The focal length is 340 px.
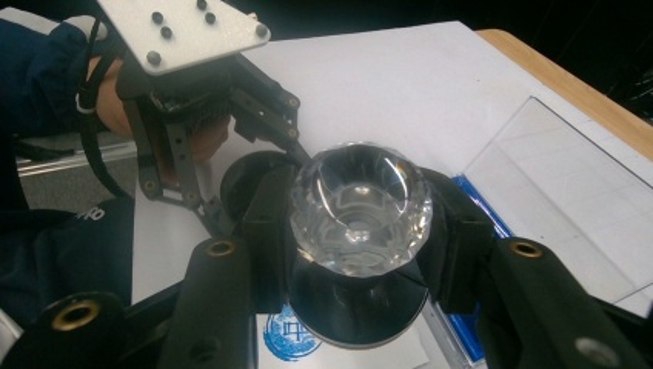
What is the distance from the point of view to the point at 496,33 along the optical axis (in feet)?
1.893

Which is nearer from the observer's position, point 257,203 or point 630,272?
point 257,203

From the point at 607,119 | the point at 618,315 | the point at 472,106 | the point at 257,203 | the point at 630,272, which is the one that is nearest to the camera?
the point at 618,315

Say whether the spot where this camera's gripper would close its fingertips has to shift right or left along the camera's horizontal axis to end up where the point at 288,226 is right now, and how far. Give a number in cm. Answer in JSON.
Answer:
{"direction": "left", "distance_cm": 1.8}

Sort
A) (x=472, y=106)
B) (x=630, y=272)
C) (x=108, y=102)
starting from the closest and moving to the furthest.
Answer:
(x=108, y=102) → (x=630, y=272) → (x=472, y=106)

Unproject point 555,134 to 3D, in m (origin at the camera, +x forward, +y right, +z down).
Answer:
(0.234, 0.162, -0.035)

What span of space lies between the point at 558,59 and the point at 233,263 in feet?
5.347

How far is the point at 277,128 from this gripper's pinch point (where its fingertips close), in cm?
11.6

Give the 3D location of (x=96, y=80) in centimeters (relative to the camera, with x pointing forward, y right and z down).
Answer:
(23.1, -16.0, -7.2)

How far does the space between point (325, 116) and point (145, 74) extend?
0.680 feet

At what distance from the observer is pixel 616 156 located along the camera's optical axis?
1.161 feet

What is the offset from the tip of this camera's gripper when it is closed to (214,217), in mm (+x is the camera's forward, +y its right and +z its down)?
(75, -71, 12)

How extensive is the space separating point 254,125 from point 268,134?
0.036ft

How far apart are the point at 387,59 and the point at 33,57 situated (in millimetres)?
377

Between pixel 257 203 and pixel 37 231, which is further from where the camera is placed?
pixel 37 231

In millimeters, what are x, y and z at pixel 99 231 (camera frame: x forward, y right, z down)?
(295, -201, 42)

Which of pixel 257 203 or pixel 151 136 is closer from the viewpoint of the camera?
pixel 257 203

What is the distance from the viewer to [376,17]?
1.126m

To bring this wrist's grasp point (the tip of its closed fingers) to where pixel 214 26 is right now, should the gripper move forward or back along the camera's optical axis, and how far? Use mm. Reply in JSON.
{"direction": "forward", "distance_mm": 45}

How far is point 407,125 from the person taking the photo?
1.197ft

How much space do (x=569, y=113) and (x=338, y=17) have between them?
801 mm

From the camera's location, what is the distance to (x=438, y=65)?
456 millimetres

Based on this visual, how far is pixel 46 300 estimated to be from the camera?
243 mm

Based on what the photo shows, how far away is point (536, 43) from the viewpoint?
1308mm

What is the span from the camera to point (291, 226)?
0.086 metres

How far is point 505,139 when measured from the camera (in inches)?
10.65

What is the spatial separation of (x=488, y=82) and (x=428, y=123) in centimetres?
13.6
